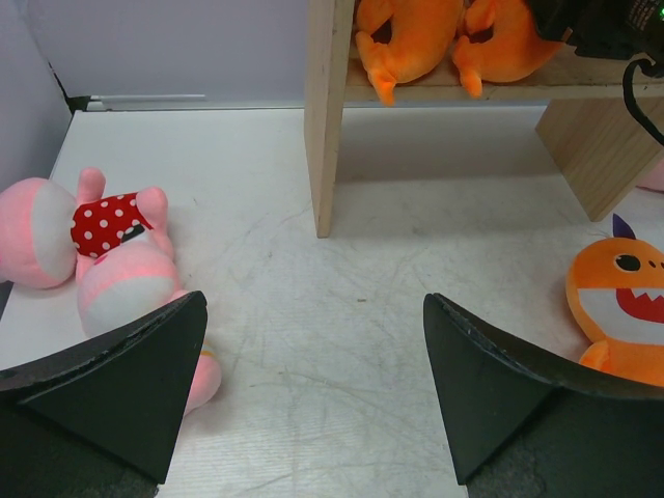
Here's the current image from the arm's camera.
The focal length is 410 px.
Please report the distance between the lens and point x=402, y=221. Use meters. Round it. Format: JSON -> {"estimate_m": 0.54}
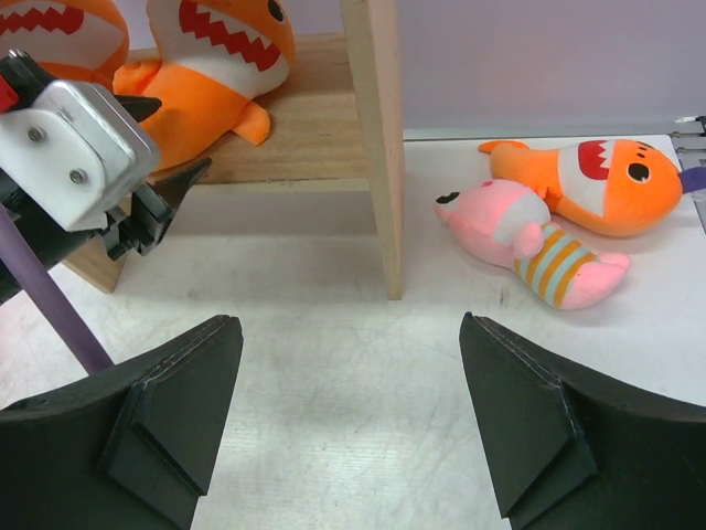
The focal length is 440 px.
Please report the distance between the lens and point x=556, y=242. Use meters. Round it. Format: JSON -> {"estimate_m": 0.44}
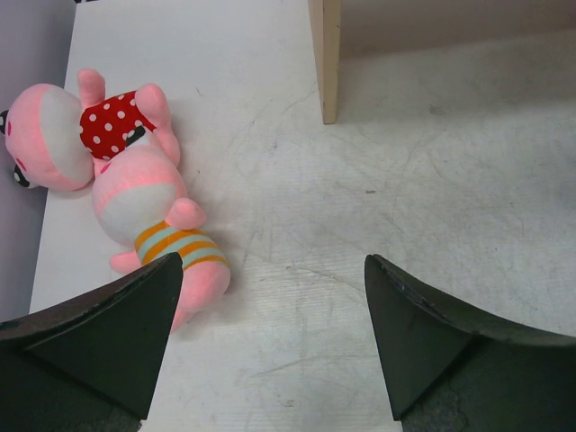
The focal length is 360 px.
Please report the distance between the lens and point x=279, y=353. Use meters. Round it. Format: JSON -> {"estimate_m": 0.35}
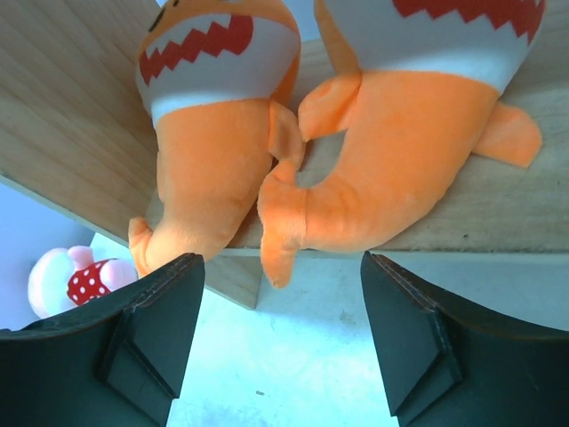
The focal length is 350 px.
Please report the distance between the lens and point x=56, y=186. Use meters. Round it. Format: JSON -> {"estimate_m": 0.22}
